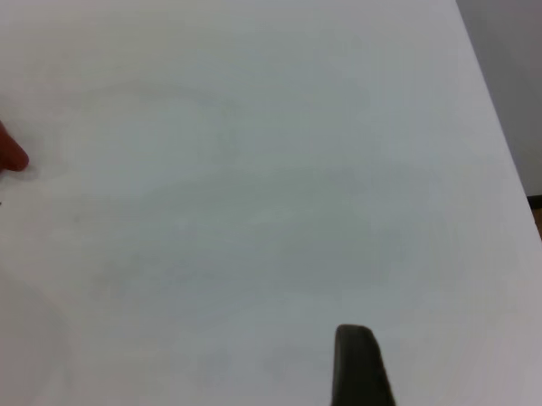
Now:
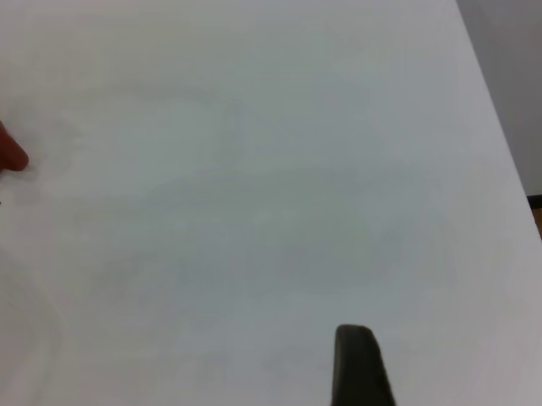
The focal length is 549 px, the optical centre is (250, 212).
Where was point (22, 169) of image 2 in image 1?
[22, 170]
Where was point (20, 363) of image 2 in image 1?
[20, 364]
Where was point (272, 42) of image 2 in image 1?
[272, 42]
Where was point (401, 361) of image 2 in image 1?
[401, 361]
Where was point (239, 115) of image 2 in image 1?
[239, 115]
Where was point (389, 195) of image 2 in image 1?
[389, 195]
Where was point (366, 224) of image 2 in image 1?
[366, 224]
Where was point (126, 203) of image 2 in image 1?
[126, 203]
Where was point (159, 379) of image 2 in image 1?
[159, 379]
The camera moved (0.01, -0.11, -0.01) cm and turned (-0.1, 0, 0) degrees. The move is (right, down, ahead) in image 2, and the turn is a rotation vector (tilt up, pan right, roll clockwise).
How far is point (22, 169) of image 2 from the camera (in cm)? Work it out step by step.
Same point in image 1: (22, 170)
Lens distortion: small
Corrected for the turn = (22, 170) rotated by (0.1, 0, 0) degrees = (22, 169)
Parallax in x = 22 - 22 = 0 px, too small to triangulate
Depth by eye ≈ 57.3 cm
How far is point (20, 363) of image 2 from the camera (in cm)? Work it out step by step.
Same point in image 1: (20, 364)
Lens distortion: small
Corrected for the turn = (20, 364) rotated by (0.1, 0, 0) degrees = (20, 363)
Parallax in x = 20 - 20 = 0 px, too small to triangulate
Depth by eye ≈ 47.8 cm
